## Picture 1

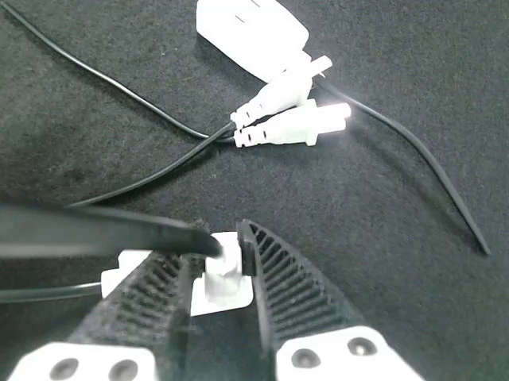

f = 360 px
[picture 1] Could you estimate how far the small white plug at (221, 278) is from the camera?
about 11.9 cm

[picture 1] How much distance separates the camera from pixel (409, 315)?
about 16.5 cm

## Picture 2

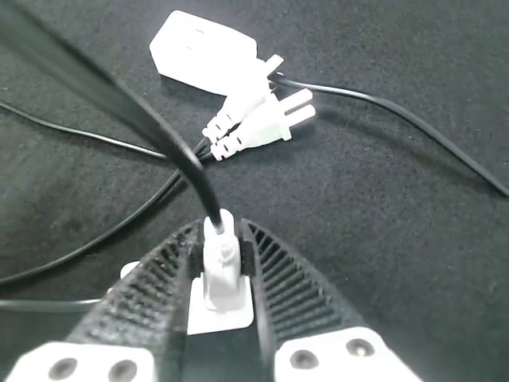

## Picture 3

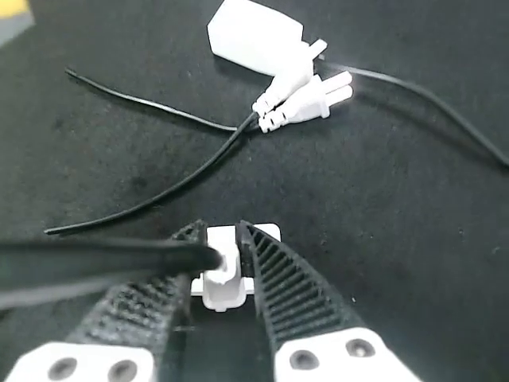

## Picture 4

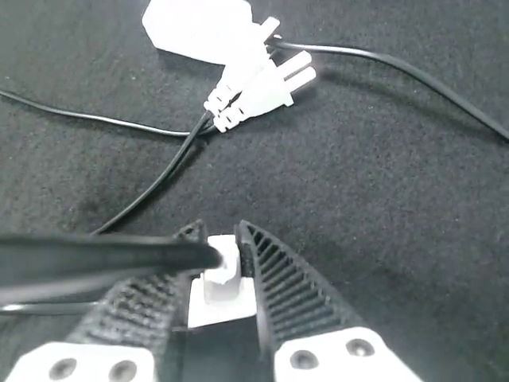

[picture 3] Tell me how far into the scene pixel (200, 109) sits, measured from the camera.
about 21.1 cm

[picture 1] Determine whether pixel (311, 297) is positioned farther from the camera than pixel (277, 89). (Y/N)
N

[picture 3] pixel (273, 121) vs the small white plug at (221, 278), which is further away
pixel (273, 121)

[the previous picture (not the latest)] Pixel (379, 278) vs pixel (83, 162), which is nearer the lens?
pixel (379, 278)

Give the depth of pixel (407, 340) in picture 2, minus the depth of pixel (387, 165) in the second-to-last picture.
-5.0 cm

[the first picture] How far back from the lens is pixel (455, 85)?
about 19.6 cm

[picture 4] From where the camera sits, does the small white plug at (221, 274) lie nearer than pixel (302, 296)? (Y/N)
N

